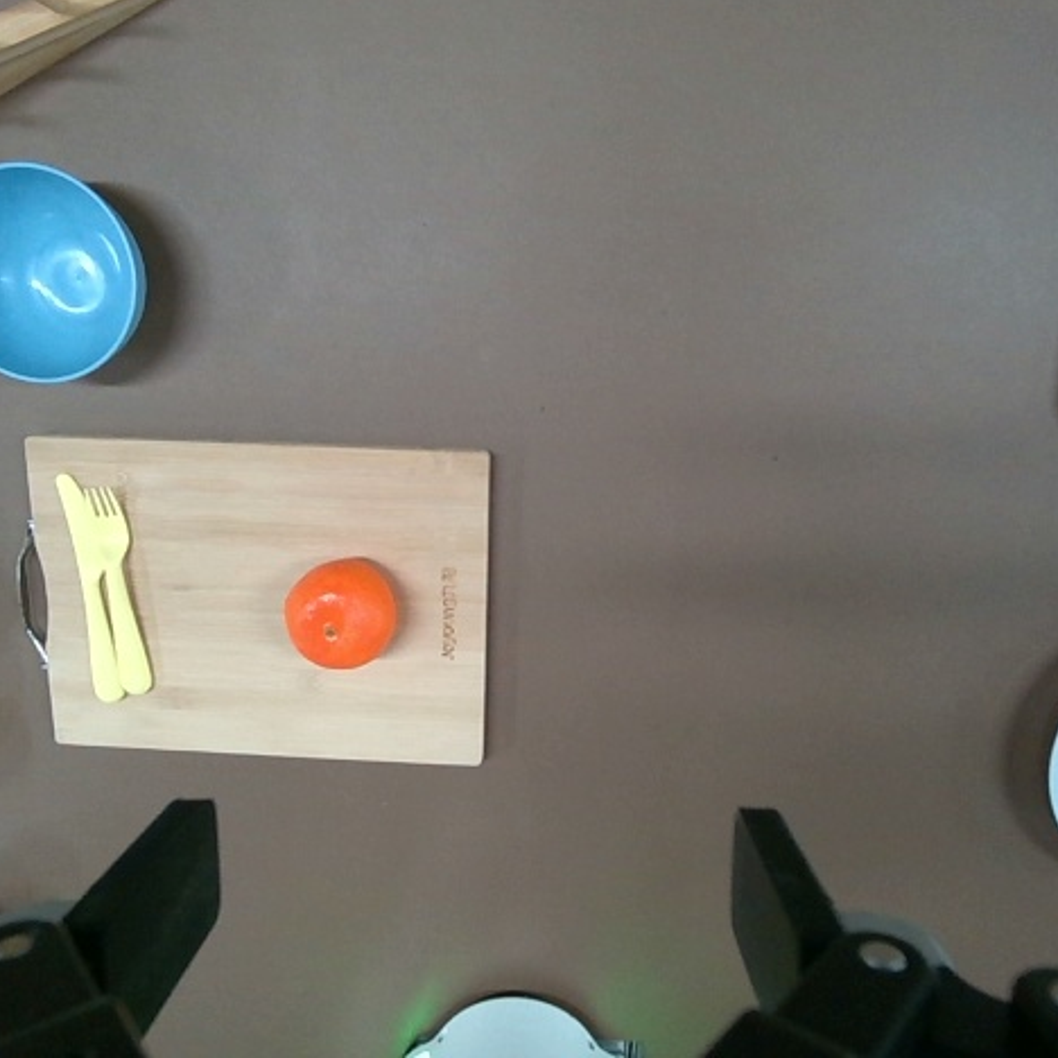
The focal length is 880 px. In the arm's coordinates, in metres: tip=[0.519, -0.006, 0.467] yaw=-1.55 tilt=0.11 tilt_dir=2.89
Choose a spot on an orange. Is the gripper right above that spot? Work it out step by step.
Orange: pixel (340, 611)
Spot straight below the gripper: (535, 486)
Gap right in the image: about -0.129 m
Gap up in the image: about -0.071 m
Image right, in the arm's axes = (cos(yaw), sin(yaw)) = (cos(-1.55), sin(-1.55)) = (0.021, -1.000)
Image up, in the arm's axes = (-sin(yaw), cos(yaw)) = (1.000, 0.021)
Move = gap right * image right + gap up * image up = -0.129 * (0.021, -1.000) + (-0.071) * (1.000, 0.021) = (-0.074, 0.128) m
Goal = tip + move = (0.519, -0.006) + (-0.074, 0.128) = (0.445, 0.122) m
Distance to move = sqrt((-0.074)^2 + 0.128^2) = 0.148 m
Lined up (within 0.02 m)? 0.148 >= 0.02, so no
